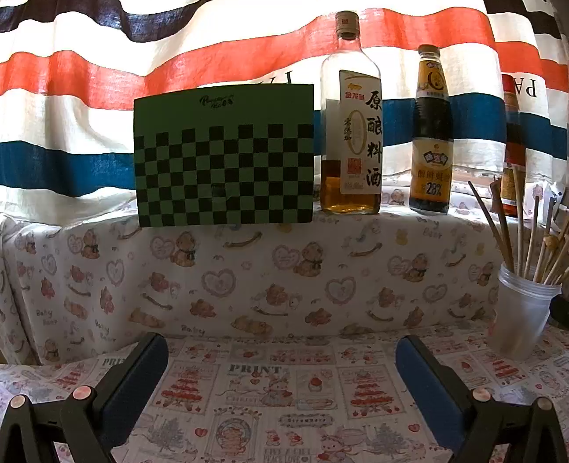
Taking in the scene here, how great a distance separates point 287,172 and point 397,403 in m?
0.235

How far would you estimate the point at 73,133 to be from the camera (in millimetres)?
246

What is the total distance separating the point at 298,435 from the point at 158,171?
0.263m

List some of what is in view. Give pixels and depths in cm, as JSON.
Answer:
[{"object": "dark sauce bottle", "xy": [431, 148], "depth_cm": 30.5}, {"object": "green checkered box", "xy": [224, 157], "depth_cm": 23.6}, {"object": "cooking wine bottle", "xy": [352, 139], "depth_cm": 27.3}]

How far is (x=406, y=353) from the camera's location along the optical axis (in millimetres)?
90

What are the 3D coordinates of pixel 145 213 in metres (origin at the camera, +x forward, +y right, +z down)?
(0.246, -0.138, -0.020)

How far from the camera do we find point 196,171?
0.779 feet

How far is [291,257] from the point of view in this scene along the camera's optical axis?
0.280 meters

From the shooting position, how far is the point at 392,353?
0.885 feet

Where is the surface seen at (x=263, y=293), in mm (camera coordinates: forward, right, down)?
(283, -22, 66)

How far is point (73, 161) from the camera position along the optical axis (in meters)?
0.261

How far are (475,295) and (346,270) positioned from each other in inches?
8.33

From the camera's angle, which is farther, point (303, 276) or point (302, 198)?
point (303, 276)

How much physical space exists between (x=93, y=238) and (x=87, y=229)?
15mm

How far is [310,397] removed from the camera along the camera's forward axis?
21.1 cm

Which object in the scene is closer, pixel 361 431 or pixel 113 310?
pixel 361 431

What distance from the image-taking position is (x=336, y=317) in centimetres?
29.7
